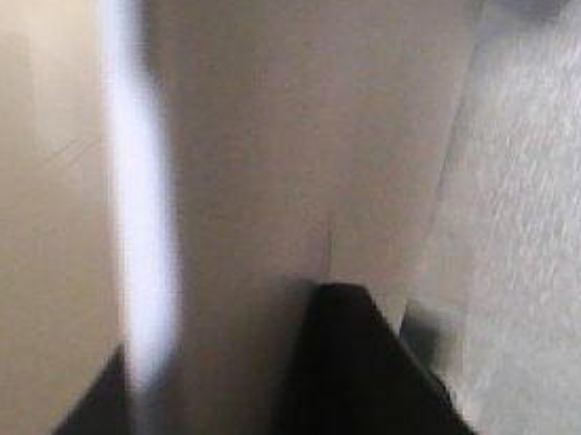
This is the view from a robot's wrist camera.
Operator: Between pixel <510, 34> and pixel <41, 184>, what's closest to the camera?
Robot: pixel <41, 184>
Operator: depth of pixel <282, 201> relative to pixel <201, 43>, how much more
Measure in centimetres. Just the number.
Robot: 3.0
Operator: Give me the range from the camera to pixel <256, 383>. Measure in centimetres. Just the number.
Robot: 10.1
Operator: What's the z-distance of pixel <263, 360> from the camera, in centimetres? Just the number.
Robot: 10.3
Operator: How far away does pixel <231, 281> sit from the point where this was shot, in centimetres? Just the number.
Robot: 9.1
